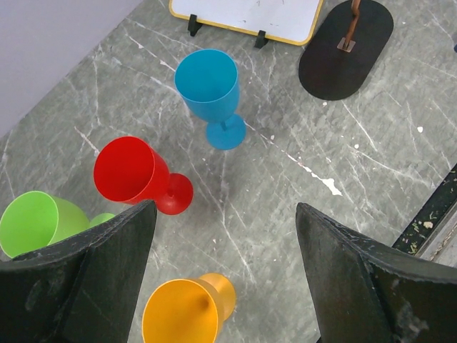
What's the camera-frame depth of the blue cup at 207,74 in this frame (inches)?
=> 16.1 in
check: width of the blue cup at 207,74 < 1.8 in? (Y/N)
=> N
